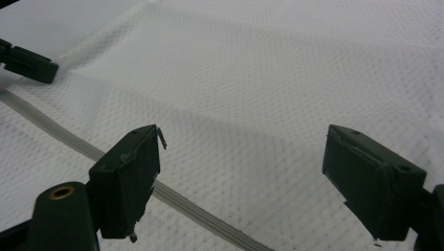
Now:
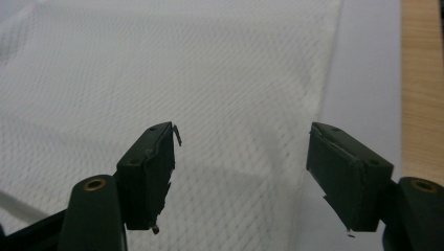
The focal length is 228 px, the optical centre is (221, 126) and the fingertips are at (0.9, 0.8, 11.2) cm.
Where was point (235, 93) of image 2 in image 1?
[351, 105]
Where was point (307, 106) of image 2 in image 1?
[434, 127]
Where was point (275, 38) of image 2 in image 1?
[392, 63]
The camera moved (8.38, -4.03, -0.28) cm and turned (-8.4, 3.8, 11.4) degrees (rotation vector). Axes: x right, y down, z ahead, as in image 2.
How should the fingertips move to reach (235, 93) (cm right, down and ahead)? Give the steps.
In image 1: (351, 105)
Lens distortion: small
Without the rotation = (351, 105) rotated by (8.4, -3.8, -11.4) degrees = (326, 48)
Disparity in x = 326 - 235 = 91 px
Pixels from centre = 326 - 221 = 105 px
Depth = (focal length * move right - pixels from centre * move ahead) / disparity = (228 * 8.38 - 105 * (-0.28)) / 91 = (1910.64 - (-29.4)) / 91 = 1940.04 / 91 = 21.3 cm
Right of the camera = (x - centre x) * depth / focal length = (235 - 221) * 21.3 / 228 = 1.3 cm
Down from the camera = (y - centre y) * depth / focal length = (93 - 126) * 21.3 / 228 = -3.1 cm
Offset = (right, down, depth) - fingertips = (1.3, -3.1, 21.3) - (0.9, 0.8, 11.2) = (0.4, -3.9, 10.1) cm
If I closed now, would that point be between the fingertips? no
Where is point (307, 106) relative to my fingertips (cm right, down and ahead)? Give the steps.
In image 1: (434, 127)
Lens distortion: small
Without the rotation = (434, 127) rotated by (8.4, -3.8, -11.4) degrees = (405, 55)
Disparity in x = 405 - 307 = 98 px
Pixels from centre = 405 - 221 = 184 px
Depth = (focal length * move right - pixels from centre * move ahead) / disparity = (228 * 8.38 - 184 * (-0.28)) / 98 = (1910.64 - (-51.52)) / 98 = 1962.16 / 98 = 20.0 cm
Right of the camera = (x - centre x) * depth / focal length = (307 - 221) * 20.0 / 228 = 7.5 cm
Down from the camera = (y - centre y) * depth / focal length = (106 - 126) * 20.0 / 228 = -1.8 cm
Offset = (right, down, depth) - fingertips = (7.5, -1.8, 20.0) - (0.9, 0.8, 11.2) = (6.6, -2.6, 8.8) cm
If I closed now, would that point be between the fingertips? no
